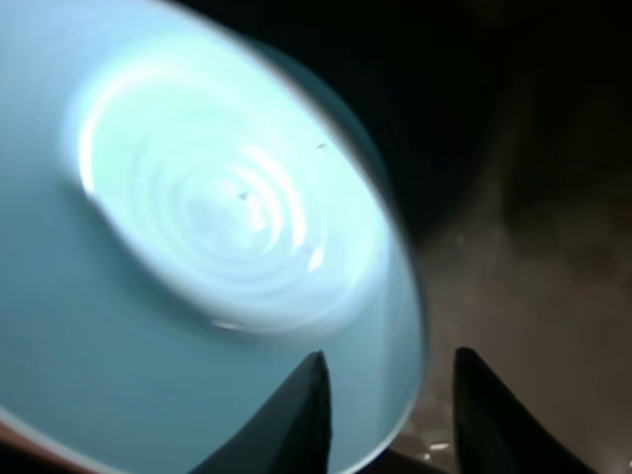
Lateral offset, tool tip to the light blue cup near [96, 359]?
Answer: left by 7.9 cm
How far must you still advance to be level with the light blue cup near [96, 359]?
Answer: 2.3 cm
